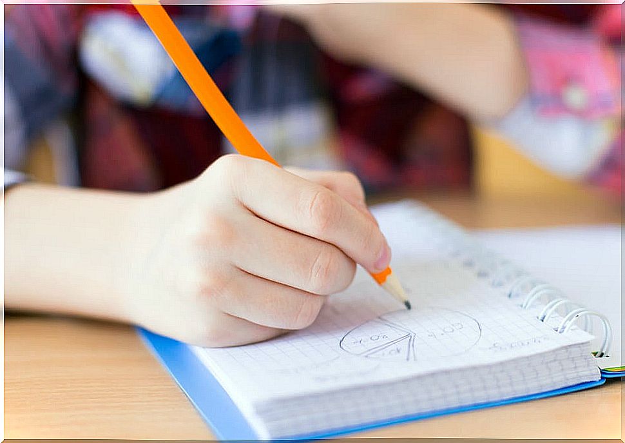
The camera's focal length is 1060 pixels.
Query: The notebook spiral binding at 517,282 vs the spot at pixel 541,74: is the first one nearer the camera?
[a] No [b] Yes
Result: [b]
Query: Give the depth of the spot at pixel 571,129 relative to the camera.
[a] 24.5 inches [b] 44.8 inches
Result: [a]
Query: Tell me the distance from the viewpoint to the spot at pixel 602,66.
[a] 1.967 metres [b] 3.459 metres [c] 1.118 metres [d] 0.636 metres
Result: [d]
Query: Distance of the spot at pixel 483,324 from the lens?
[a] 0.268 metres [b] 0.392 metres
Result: [b]
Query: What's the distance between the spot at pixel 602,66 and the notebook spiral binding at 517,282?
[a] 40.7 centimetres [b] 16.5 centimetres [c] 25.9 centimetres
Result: [c]
